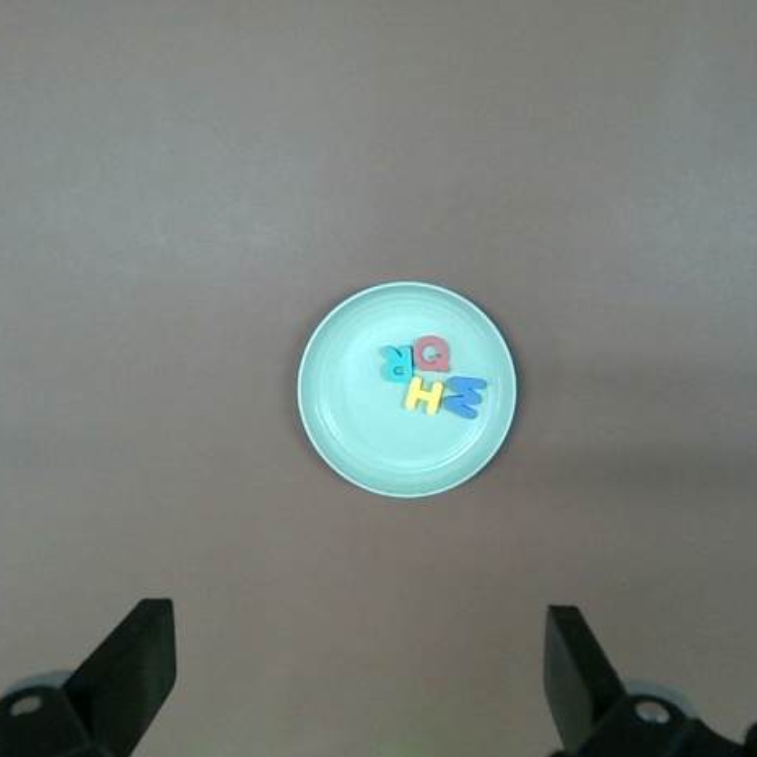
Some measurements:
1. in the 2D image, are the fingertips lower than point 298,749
no
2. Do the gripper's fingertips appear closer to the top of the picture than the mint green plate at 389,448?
no
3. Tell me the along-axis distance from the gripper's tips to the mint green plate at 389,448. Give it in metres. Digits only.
0.44
